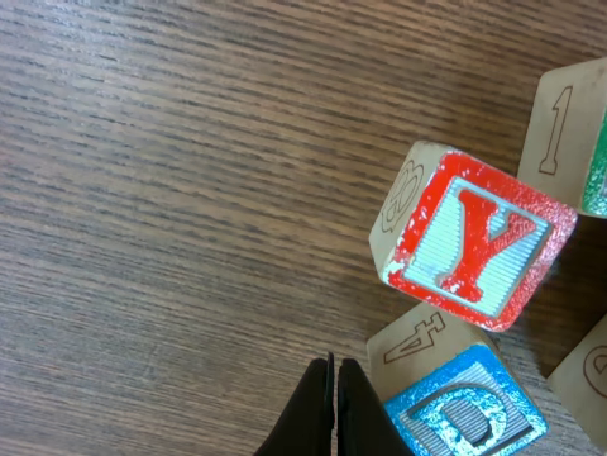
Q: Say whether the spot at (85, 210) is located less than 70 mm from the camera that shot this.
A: no
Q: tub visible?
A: no
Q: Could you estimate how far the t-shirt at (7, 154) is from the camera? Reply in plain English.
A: I can't see the t-shirt here.
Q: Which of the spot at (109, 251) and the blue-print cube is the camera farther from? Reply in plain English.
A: The spot at (109, 251) is deeper.
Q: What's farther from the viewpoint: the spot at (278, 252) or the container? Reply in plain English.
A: I don't see any container in this image.
